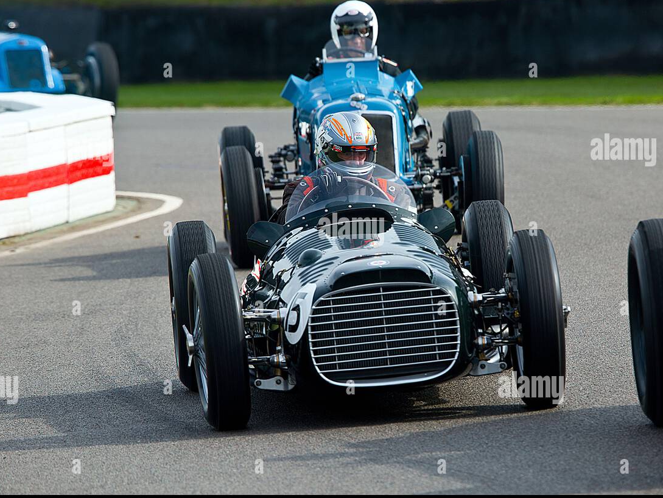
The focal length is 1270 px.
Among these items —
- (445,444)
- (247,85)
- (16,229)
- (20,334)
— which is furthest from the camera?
(247,85)

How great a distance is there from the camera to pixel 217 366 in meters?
6.06

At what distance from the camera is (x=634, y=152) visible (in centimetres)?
1642

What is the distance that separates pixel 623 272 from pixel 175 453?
4965mm

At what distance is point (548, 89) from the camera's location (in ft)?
79.8

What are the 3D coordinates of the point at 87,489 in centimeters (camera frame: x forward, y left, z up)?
(560, 108, -106)

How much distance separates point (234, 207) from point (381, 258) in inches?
164

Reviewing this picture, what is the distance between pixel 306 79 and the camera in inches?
491

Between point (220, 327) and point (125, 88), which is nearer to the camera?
point (220, 327)

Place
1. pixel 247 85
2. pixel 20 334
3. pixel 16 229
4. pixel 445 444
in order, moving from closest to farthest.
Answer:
pixel 445 444 → pixel 20 334 → pixel 16 229 → pixel 247 85

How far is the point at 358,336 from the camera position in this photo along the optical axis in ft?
20.0

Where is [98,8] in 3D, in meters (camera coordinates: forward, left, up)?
(27.84, 5.09, 5.26)

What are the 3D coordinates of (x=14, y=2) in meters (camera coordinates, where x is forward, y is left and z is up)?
(30.60, 7.62, 5.91)

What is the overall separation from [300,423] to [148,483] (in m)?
1.03

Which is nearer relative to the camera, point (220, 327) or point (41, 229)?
point (220, 327)

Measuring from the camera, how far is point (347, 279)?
6139mm

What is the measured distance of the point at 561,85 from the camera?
24815 millimetres

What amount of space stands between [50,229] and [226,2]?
18.0m

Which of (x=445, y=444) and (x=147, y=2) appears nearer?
(x=445, y=444)

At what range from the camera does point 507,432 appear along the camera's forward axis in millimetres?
6091

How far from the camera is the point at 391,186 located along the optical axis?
302 inches

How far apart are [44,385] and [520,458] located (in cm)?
310
